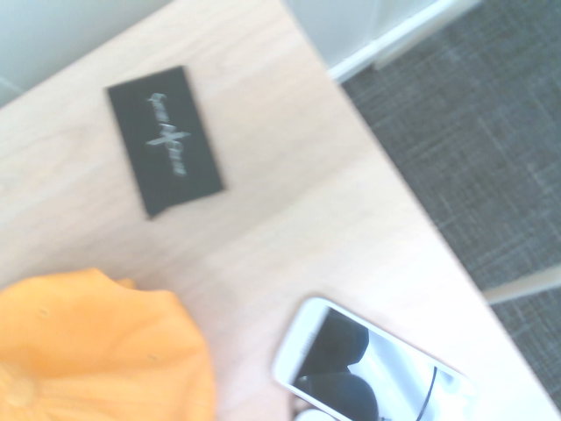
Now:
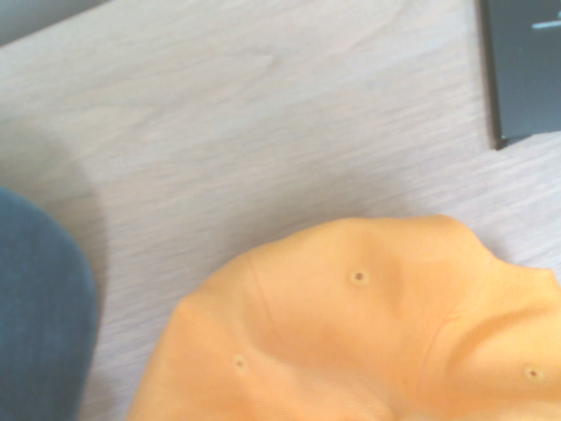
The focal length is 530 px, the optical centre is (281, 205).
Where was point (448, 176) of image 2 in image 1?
[125, 242]
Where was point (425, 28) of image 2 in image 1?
[95, 154]
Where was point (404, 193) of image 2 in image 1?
[99, 258]
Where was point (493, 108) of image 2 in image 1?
[146, 195]
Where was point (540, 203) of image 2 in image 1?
[187, 249]
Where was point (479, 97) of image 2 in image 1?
[135, 191]
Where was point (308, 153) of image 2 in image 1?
[34, 242]
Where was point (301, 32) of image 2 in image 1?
[19, 170]
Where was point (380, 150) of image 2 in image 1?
[80, 233]
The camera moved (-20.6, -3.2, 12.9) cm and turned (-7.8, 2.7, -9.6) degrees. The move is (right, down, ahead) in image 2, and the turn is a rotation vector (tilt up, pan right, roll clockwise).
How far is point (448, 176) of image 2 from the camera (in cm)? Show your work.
Match in image 1: (125, 242)
Lens distortion: small
With the camera's turn undone = (125, 242) rotated by (7.8, -2.7, 9.6) degrees = (99, 141)
Shift in x = 99 - 448 = -349 px
Pixels from centre = 99 - 281 = -182 px
Depth = (focal length × move right - pixels from centre × move ahead) / shift = (530 × (-20.6) - (-182) × 12.9) / (-349) = (-10918 - (-2347.8)) / (-349) = -8570.2 / (-349) = 24.6 cm
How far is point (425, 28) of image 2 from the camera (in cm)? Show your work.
Match in image 1: (95, 154)
Lens distortion: small
With the camera's turn undone = (95, 154) rotated by (7.8, -2.7, 9.6) degrees = (79, 44)
Shift in x = 79 - 425 = -346 px
Pixels from centre = 79 - 281 = -202 px
Depth = (focal length × move right - pixels from centre × move ahead) / shift = (530 × (-20.6) - (-202) × 12.9) / (-346) = (-10918 - (-2605.8)) / (-346) = -8312.2 / (-346) = 24.0 cm
